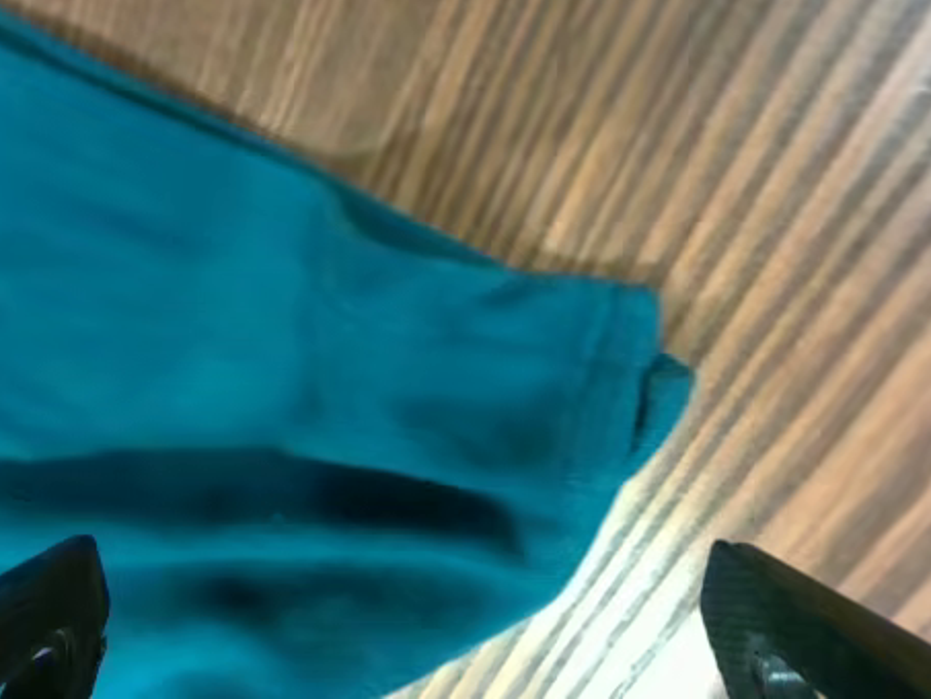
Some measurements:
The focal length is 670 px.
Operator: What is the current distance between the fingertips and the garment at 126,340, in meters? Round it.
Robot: approx 0.12 meters
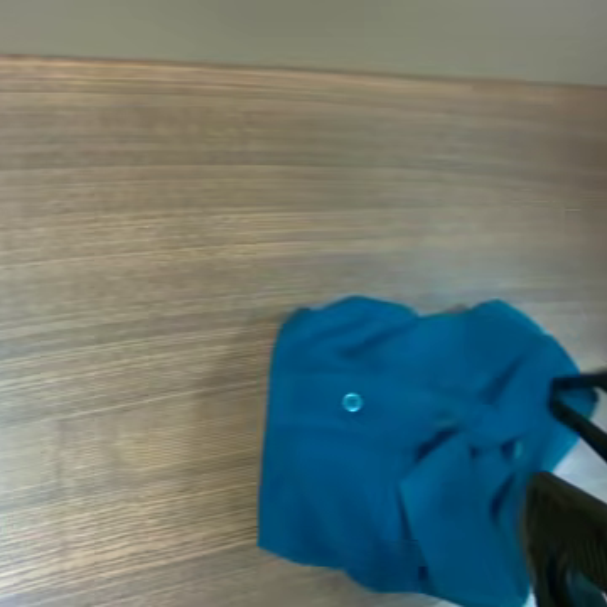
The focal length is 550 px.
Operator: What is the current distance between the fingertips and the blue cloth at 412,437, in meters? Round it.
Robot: approx 0.29 meters
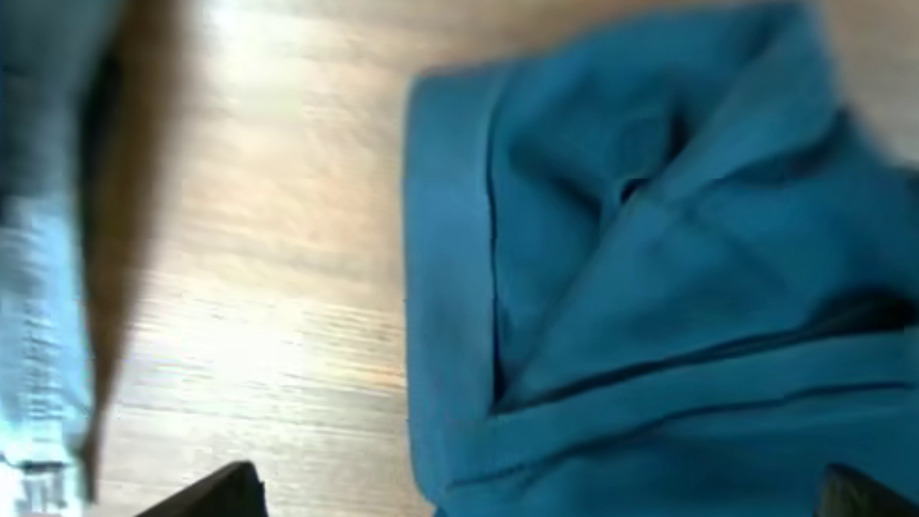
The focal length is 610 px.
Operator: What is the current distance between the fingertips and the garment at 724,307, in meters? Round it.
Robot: approx 0.13 meters
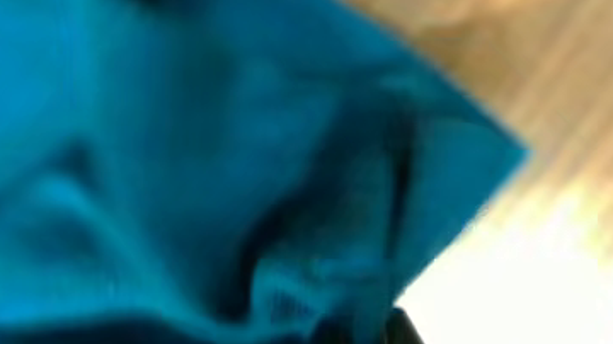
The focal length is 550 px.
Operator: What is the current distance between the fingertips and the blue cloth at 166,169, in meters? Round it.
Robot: approx 0.06 meters
